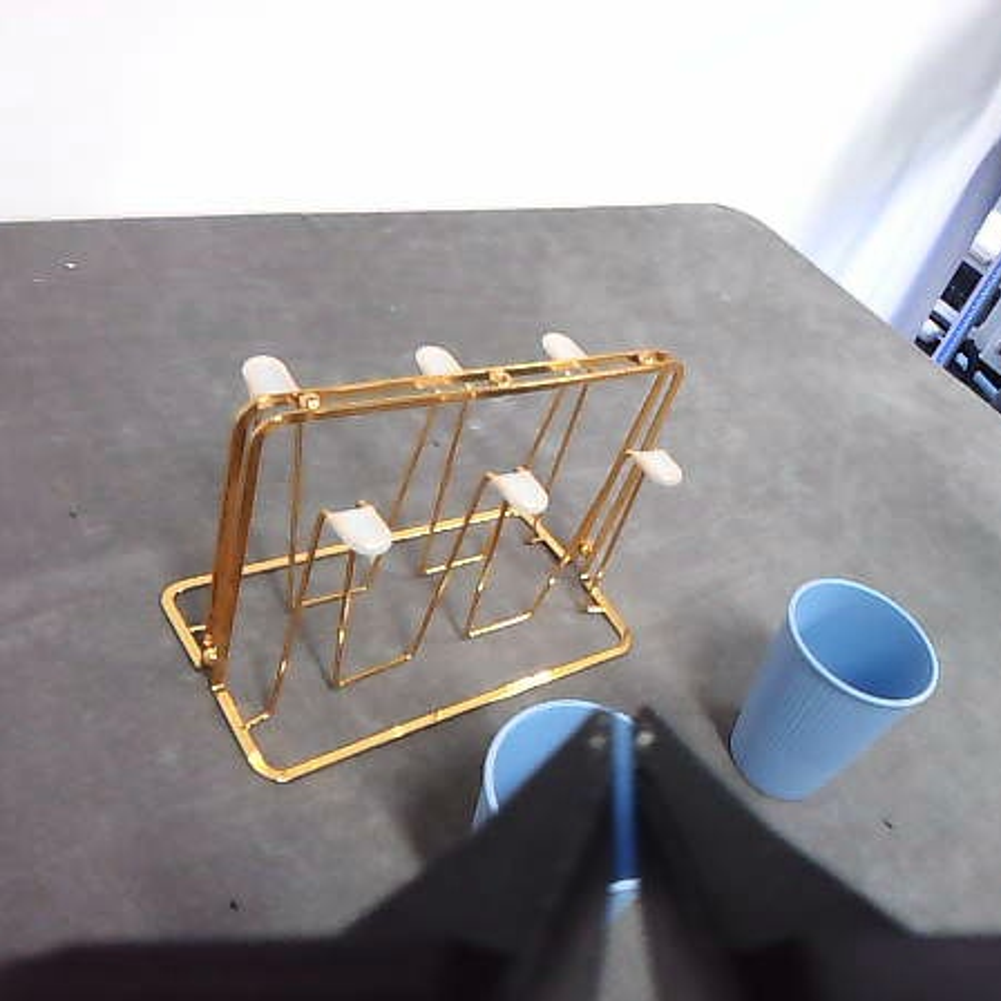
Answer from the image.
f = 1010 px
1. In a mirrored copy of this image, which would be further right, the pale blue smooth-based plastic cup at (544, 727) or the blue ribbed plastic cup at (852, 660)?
the pale blue smooth-based plastic cup
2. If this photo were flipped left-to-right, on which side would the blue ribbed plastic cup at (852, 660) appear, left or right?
left
